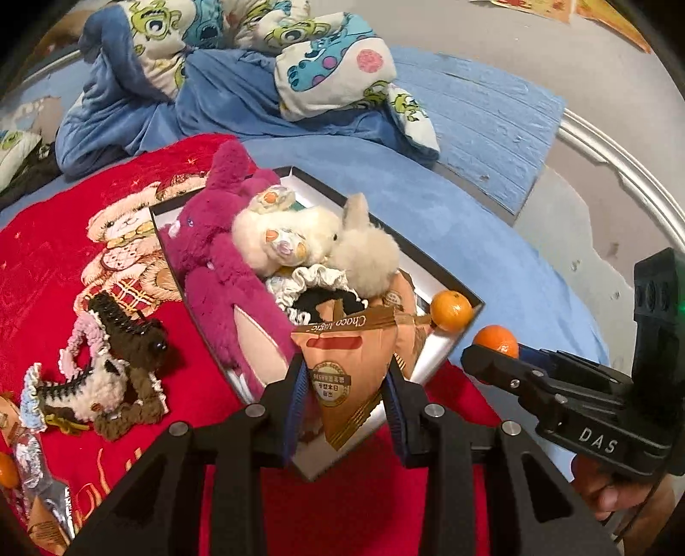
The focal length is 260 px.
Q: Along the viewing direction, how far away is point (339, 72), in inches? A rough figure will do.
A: 20 inches
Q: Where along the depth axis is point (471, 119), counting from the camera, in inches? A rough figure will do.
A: 23 inches
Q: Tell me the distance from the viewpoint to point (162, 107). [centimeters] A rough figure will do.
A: 44 centimeters
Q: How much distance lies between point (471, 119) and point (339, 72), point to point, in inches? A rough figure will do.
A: 16 inches
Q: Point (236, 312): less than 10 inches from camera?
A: Yes
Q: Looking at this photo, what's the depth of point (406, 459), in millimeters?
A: 64 millimeters
